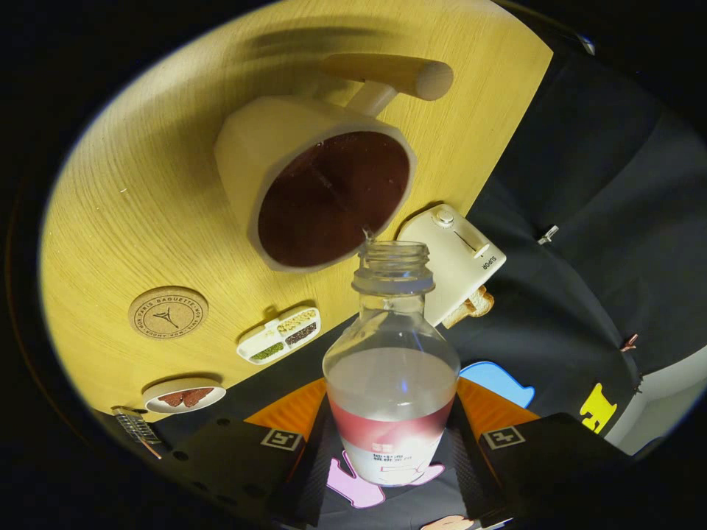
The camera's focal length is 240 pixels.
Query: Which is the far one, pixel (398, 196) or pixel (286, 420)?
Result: pixel (398, 196)
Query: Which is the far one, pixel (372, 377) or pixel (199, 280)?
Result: pixel (199, 280)
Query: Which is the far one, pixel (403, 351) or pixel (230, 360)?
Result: pixel (230, 360)
